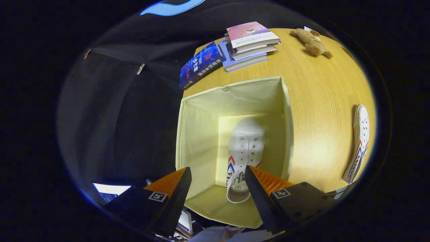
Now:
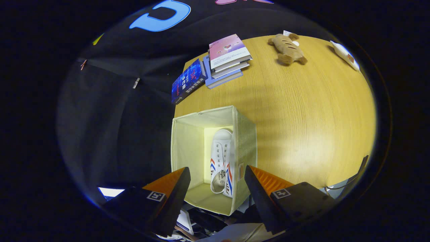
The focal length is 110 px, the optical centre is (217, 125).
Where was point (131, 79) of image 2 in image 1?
[136, 65]
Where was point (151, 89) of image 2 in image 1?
[156, 76]
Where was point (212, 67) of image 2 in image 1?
[234, 47]
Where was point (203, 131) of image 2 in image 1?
[219, 120]
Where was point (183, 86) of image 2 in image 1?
[195, 69]
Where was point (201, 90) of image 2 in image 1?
[217, 73]
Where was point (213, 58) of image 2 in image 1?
[234, 39]
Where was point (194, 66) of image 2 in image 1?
[209, 48]
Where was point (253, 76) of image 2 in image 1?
[280, 62]
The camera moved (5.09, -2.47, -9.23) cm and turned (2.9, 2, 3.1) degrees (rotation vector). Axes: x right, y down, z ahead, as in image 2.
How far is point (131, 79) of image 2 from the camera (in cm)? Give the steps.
In image 1: (136, 65)
Lens distortion: too large to triangulate
Depth ≈ 68.7 cm
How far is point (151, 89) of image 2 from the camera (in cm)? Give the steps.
In image 1: (156, 76)
Lens distortion: too large to triangulate
Depth ≈ 83.7 cm
